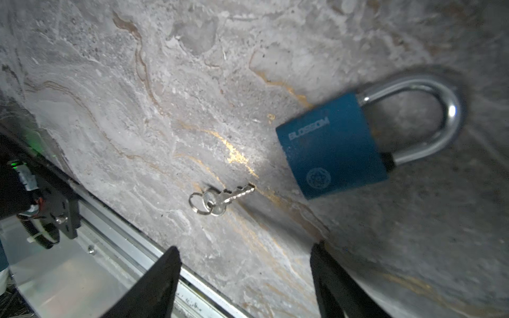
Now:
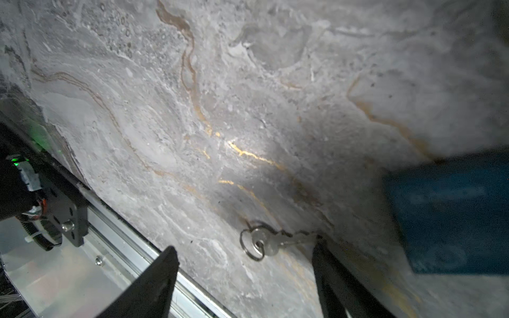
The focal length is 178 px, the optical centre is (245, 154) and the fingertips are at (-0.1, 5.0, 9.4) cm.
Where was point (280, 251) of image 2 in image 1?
[227, 208]
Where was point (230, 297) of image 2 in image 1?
[197, 262]
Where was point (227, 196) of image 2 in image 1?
[182, 167]
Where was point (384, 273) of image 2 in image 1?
[299, 211]
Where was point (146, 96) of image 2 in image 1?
[113, 91]
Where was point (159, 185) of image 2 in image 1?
[131, 168]
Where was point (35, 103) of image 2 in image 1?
[29, 112]
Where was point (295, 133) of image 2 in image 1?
[221, 103]
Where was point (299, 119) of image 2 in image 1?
[221, 91]
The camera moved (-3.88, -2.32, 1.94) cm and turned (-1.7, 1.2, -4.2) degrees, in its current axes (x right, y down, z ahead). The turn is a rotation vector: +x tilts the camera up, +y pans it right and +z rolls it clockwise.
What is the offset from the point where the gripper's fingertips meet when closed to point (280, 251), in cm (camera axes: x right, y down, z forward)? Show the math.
In image 1: (227, 208)
Lens distortion: small
Corrected for the turn = (227, 208) rotated by (1.7, -1.2, 4.2) degrees = (220, 201)
Parallax in x = 220 - 280 = -60 px
Pixels from centre = 220 - 245 = -25 px
Depth = (focal length * move right - pixels from centre * move ahead) / parallax = (178 * (-3.88) - (-25) * 1.94) / (-60) = (-690.64 - (-48.5)) / (-60) = -642.14 / (-60) = 10.7 cm
Right of the camera ~ 2.1 cm
Down from the camera ~ 5.4 cm
From the fingertips = (right, down, depth) - fingertips = (2.1, 5.4, 10.7) - (-0.1, 5.0, 9.4) = (2.2, 0.4, 1.3) cm
Between the fingers? maybe
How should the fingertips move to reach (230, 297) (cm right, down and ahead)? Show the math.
In image 1: (197, 262)
Lens distortion: small
Corrected for the turn = (197, 262) rotated by (1.7, -1.2, 4.2) degrees = (186, 252)
Parallax in y = 252 - 297 = -45 px
Pixels from centre = 252 - 154 = 98 px
Depth = (focal length * move down - pixels from centre * move ahead) / parallax = (178 * (-2.32) - 98 * 1.94) / (-45) = (-412.96 - 190.12) / (-45) = -603.08 / (-45) = 13.4 cm
Right of the camera ~ -1.1 cm
Down from the camera ~ 10.1 cm
From the fingertips = (right, down, depth) - fingertips = (-1.1, 10.1, 13.4) - (-0.1, 5.0, 9.4) = (-1.0, 5.1, 4.0) cm
Between the fingers? no
